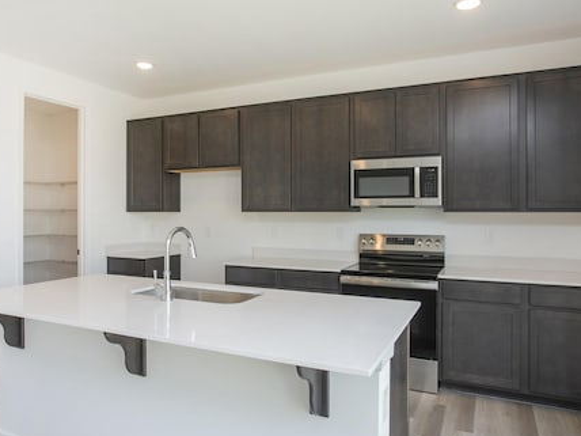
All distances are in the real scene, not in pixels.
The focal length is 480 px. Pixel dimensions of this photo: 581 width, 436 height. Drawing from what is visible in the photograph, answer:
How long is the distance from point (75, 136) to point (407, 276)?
4.05m

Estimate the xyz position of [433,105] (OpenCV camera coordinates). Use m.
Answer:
(1.09, -0.86, 3.68)

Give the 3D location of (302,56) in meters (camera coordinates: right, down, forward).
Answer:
(0.09, -1.33, 3.88)

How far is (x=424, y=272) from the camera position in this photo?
359 cm

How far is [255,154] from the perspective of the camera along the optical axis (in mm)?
4357

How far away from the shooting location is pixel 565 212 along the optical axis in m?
3.42

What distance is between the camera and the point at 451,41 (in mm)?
3597

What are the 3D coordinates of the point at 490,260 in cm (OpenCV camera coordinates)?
(156, 33, 385)

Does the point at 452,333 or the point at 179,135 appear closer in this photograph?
the point at 452,333

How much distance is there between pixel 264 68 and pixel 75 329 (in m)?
2.77

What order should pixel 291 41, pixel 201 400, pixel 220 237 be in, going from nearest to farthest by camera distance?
pixel 201 400
pixel 291 41
pixel 220 237

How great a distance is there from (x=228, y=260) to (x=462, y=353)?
2.40 meters

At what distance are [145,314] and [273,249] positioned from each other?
269 cm

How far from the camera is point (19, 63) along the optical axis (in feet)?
12.5

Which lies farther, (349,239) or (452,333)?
(349,239)

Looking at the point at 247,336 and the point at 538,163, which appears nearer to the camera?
the point at 247,336

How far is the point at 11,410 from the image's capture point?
259cm

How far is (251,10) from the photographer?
294 centimetres

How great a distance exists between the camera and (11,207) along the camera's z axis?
12.3 feet

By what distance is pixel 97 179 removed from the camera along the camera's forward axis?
4630 mm

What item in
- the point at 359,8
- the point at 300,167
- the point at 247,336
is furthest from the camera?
the point at 300,167

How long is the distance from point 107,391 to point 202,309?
2.18 ft

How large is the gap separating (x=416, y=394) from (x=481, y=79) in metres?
2.33
